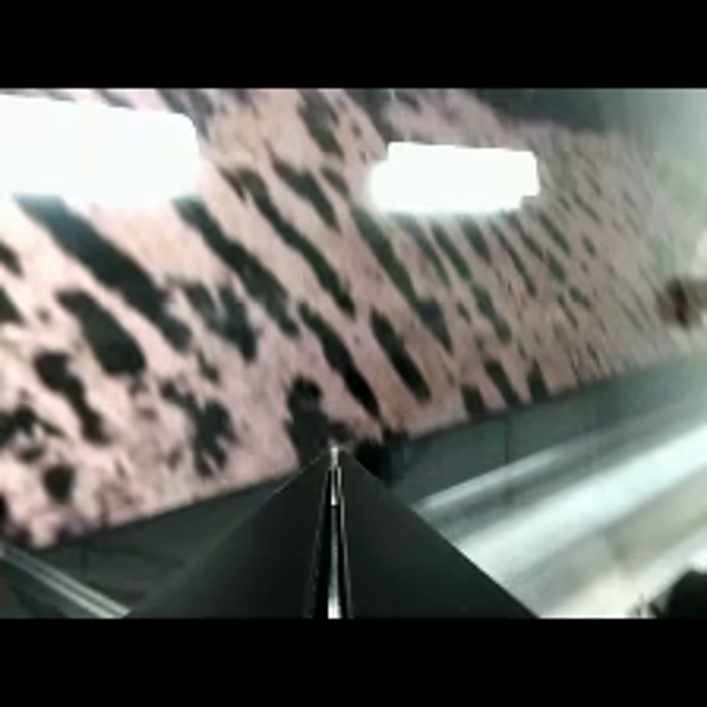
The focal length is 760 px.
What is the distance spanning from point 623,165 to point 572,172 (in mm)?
82

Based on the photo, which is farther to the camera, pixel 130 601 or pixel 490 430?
pixel 490 430

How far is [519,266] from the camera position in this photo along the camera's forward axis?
1.809 ft

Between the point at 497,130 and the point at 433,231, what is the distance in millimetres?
102

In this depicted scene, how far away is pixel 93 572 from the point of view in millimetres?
340

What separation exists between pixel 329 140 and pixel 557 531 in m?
0.324

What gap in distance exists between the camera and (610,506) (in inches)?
24.00

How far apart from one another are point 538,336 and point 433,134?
178 millimetres

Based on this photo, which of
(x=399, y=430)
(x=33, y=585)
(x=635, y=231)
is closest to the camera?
(x=33, y=585)

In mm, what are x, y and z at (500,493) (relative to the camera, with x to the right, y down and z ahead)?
(121, 91, 539)

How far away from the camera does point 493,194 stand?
0.528 metres

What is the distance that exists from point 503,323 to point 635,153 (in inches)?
9.77

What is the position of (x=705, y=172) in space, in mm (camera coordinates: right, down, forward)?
(377, -195, 760)

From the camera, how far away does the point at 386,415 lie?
18.15 inches

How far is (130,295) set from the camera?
0.345m

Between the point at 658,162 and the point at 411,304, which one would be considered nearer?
the point at 411,304

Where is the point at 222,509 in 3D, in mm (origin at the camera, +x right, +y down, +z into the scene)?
(-54, 73, 385)

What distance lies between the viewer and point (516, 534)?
53.3cm

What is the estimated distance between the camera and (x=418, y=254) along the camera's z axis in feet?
1.557

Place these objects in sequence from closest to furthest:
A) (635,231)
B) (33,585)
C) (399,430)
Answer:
(33,585) → (399,430) → (635,231)

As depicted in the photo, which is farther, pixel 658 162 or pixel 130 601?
pixel 658 162

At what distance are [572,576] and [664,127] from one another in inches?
16.53

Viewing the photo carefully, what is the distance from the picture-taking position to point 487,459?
53.0 centimetres
